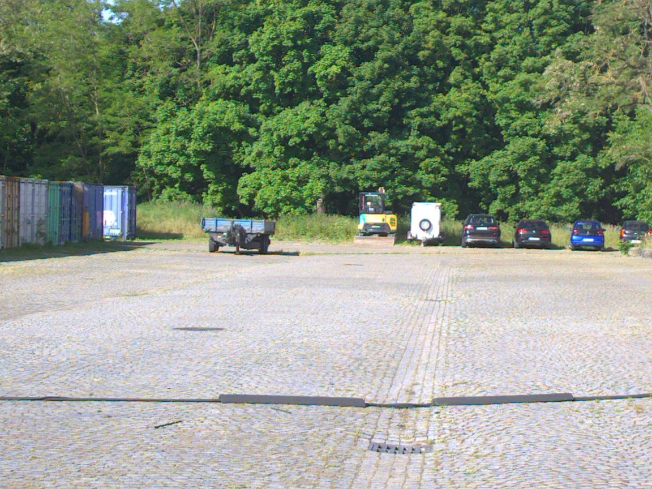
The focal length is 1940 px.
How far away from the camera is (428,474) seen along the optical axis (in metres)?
12.2

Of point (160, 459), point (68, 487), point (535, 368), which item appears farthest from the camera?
point (535, 368)

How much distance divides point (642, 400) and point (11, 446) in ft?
19.0

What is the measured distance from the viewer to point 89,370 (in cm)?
1854

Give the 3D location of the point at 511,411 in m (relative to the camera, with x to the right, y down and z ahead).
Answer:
(1.52, 1.36, 15.83)

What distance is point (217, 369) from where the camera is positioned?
747 inches

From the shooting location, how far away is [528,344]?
23694mm

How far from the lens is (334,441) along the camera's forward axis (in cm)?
1379

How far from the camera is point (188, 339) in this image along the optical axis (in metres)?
23.4

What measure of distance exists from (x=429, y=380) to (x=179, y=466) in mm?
7332

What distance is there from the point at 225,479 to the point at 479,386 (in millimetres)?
7014

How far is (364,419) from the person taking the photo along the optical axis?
15300 mm

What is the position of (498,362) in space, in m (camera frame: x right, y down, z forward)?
(1.86, 1.27, 20.96)

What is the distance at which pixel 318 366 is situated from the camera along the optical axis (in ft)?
65.3

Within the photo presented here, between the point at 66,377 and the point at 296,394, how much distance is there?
2.35 metres

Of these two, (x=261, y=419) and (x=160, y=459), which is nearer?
(x=160, y=459)

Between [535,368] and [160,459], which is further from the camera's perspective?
[535,368]

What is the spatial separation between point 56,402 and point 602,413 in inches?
173

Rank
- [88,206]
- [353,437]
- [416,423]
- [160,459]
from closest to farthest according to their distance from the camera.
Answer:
[160,459] → [353,437] → [416,423] → [88,206]

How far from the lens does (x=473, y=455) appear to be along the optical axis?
13.1 m

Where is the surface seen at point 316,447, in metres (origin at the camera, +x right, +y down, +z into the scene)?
(-0.06, 1.39, 13.39)

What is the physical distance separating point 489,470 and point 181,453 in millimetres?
2027

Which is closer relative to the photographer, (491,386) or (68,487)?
(68,487)
